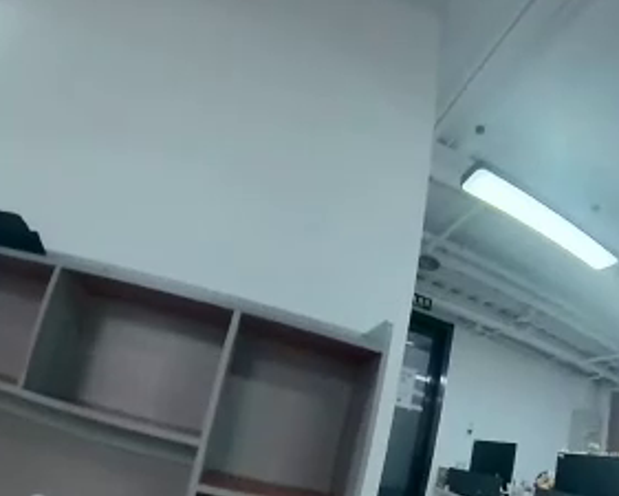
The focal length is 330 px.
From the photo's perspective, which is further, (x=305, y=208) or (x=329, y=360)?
(x=305, y=208)

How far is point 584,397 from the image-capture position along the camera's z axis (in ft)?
12.02

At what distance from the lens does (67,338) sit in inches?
20.29

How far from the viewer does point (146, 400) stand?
1.745 ft

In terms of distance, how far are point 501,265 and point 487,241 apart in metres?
0.29

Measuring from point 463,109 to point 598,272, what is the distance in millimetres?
1973

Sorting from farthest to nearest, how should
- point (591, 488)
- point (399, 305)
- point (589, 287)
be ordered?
point (589, 287) > point (591, 488) > point (399, 305)

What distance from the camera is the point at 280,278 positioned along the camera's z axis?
27.26 inches

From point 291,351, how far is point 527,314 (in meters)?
3.76

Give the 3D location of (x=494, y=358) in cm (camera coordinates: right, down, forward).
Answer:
(231.2, 122.2, 362.5)

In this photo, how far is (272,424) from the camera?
556mm

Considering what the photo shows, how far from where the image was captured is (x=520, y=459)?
121.41 inches

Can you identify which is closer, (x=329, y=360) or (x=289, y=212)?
(x=329, y=360)

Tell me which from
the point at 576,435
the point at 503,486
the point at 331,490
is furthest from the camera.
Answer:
the point at 576,435

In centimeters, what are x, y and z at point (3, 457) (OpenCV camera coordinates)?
(-61.4, 34.6, 41.4)

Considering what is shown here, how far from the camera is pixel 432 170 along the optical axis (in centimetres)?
199.7

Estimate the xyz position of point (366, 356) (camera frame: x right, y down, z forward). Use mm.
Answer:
(106, 191, 574)

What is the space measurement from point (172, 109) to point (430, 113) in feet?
2.46

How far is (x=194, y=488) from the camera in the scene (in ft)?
1.23

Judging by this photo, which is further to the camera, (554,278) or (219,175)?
(554,278)

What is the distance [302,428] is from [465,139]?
202.4 cm

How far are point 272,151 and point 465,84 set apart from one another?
143.1cm

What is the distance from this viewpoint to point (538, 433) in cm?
328.4
